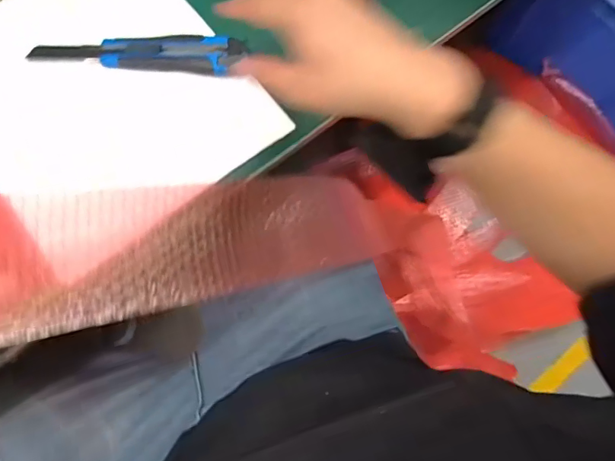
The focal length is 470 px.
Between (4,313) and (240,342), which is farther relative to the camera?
(240,342)

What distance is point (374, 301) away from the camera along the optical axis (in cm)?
56.9

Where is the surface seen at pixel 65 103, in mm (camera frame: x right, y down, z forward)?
(-234, -123, 418)

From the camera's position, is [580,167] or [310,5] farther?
[580,167]

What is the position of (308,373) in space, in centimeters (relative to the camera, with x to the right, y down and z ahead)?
(-0.2, 11.6, 40.4)

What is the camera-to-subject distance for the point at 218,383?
49.1 cm

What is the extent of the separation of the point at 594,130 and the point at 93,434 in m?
1.240

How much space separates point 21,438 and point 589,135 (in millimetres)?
1304

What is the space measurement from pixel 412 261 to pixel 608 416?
0.758 metres

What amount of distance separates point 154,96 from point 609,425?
1.324ft

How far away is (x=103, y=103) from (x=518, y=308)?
0.996 m

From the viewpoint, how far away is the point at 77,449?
0.476 metres

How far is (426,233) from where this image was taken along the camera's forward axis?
0.985 m

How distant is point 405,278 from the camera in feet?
3.393

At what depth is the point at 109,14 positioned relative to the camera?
44.3 cm

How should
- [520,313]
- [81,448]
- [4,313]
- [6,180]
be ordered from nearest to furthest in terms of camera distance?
[4,313]
[6,180]
[81,448]
[520,313]

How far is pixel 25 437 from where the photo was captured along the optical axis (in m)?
0.475

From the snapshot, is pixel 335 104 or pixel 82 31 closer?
pixel 335 104

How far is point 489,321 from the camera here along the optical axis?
1187 mm

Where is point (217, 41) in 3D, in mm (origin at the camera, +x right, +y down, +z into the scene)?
(-88, -183, 434)

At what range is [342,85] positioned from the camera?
31.0cm

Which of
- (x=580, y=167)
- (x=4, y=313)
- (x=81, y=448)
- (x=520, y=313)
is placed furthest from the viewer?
(x=520, y=313)

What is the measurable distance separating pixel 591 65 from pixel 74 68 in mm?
1228
